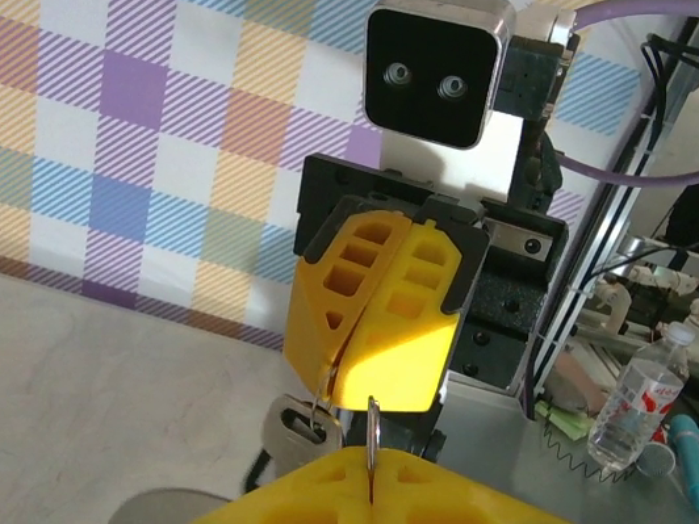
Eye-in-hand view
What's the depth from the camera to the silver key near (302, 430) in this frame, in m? Approximately 0.137 m.
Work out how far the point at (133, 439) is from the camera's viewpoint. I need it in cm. Approximately 54.0 cm.
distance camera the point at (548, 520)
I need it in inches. Approximately 2.5 in.
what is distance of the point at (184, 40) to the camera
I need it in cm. Approximately 70.9 cm.
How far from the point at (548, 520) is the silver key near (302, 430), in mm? Approximately 83 mm.
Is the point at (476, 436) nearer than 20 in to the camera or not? No.
